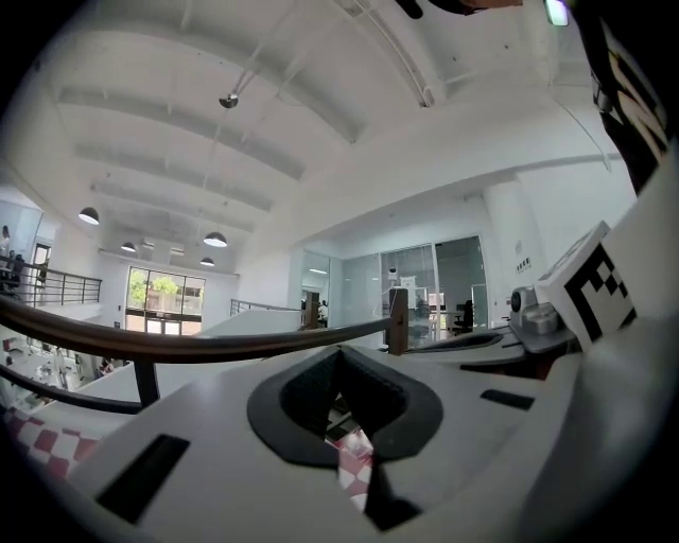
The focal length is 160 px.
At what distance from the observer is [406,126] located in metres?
1.593

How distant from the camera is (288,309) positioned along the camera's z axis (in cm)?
326.2

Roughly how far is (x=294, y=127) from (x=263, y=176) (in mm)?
1458

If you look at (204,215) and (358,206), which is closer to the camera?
(358,206)

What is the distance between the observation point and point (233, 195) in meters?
3.480

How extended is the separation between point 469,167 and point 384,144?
1194 mm

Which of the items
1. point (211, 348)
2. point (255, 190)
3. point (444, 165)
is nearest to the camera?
point (211, 348)

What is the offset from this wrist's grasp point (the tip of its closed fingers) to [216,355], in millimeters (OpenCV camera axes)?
(-388, 219, 282)

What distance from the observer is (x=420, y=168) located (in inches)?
55.75

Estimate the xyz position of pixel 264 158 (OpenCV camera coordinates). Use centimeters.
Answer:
(-144.1, -216.4, 259.3)

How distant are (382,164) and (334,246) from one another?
9.775ft

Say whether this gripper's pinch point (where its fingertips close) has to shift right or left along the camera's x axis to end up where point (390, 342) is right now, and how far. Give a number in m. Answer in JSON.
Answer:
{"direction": "right", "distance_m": 0.461}

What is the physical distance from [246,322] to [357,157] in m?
2.828

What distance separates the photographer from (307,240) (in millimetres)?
2793

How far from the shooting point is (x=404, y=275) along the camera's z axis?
3.459 metres

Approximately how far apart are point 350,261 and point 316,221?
2.217m

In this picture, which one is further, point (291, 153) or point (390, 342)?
point (291, 153)

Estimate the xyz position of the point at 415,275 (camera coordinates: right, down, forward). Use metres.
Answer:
(1.682, 0.136, 3.299)

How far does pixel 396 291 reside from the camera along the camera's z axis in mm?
1491

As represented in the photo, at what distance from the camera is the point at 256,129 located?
2.047 m

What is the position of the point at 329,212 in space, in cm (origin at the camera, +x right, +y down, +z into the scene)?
(-13.8, -85.3, 232.8)

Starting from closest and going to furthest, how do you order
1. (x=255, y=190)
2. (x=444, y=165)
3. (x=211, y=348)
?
(x=211, y=348) < (x=444, y=165) < (x=255, y=190)

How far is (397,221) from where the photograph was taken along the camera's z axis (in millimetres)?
3605

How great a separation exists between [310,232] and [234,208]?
3171 mm

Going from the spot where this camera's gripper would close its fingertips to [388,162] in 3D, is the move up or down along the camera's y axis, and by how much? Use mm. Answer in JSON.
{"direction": "up", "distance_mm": 1364}

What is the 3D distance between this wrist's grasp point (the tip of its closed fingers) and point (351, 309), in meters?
4.295

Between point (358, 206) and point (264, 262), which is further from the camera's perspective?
point (264, 262)
